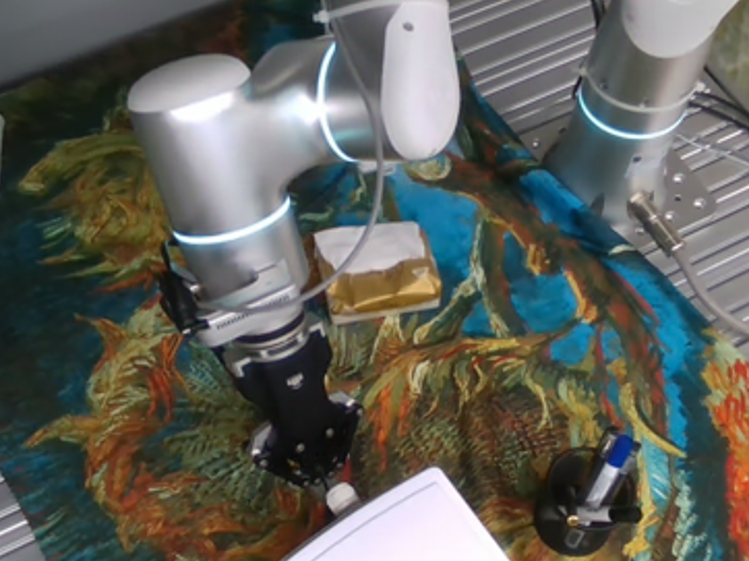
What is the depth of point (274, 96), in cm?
73.9
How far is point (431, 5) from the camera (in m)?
0.738
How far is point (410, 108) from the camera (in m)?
0.731
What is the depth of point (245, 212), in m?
0.746
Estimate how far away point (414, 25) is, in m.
0.728
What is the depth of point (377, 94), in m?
0.733
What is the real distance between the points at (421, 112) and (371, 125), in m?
0.040
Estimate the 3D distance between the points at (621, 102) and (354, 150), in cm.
40.1
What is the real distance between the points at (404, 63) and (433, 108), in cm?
4.3
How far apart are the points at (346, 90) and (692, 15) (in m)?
0.388
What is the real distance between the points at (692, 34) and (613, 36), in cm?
8.2
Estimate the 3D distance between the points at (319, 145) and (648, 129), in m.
0.457
